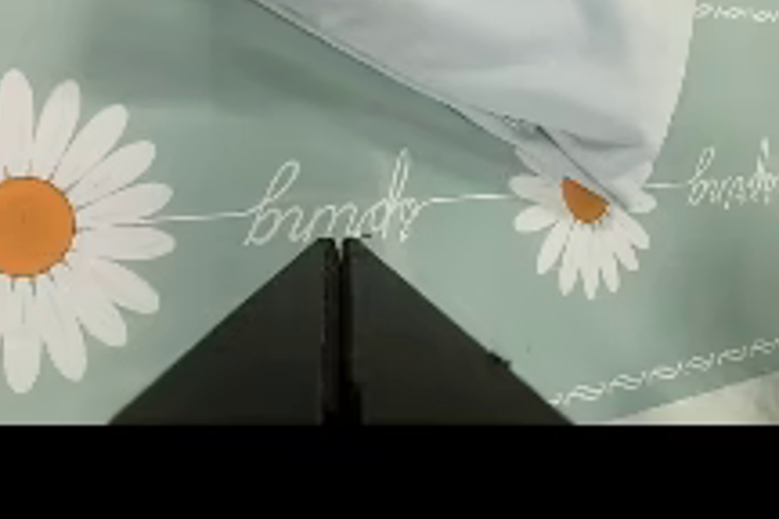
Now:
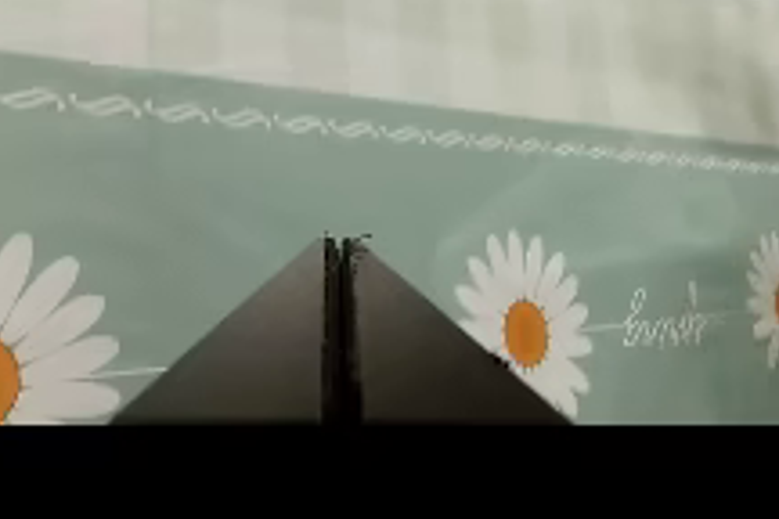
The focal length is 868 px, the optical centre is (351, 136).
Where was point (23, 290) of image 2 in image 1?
[74, 137]
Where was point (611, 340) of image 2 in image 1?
[675, 198]
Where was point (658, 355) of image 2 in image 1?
[722, 214]
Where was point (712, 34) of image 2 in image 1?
out of view
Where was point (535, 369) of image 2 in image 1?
[595, 225]
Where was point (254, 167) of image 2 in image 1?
[304, 16]
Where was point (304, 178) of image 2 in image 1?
[357, 28]
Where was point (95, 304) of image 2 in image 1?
[146, 152]
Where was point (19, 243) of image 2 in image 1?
[68, 90]
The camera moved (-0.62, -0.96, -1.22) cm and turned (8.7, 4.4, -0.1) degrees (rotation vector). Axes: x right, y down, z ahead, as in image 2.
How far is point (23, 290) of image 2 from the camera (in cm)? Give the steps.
Same point in image 1: (74, 137)
Lens distortion: small
Without the rotation = (74, 137) rotated by (-8.7, -4.4, 0.1) degrees = (-6, 271)
Parallax in x = -6 − 23 = -29 px
Pixels from centre = -6 − 351 = -357 px
Depth = (focal length × move right − pixels from centre × move ahead) / parallax = (868 × (-0.62) − (-357) × (-1.22)) / (-29) = (-538.16 − 435.54) / (-29) = -973.7 / (-29) = 33.6 cm
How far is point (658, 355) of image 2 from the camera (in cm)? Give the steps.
Same point in image 1: (722, 214)
Lens distortion: small
Without the rotation = (722, 214) rotated by (-8.7, -4.4, 0.1) degrees = (653, 346)
Parallax in y = 346 − 355 = -9 px, too small to triangulate
Depth by eye ≈ 58.8 cm
